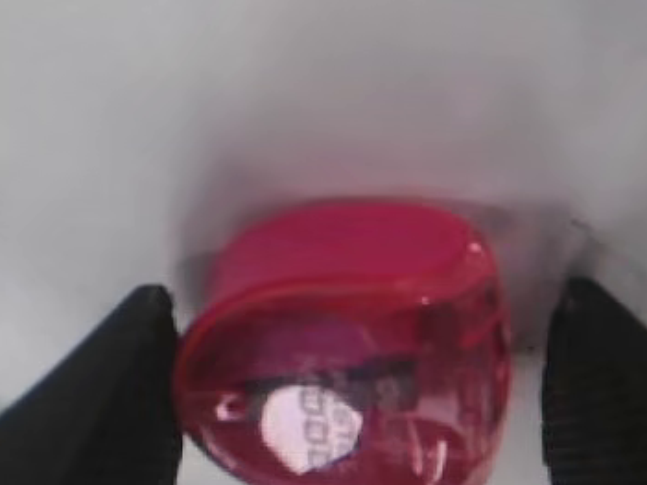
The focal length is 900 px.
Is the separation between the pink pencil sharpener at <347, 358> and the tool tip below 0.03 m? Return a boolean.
true
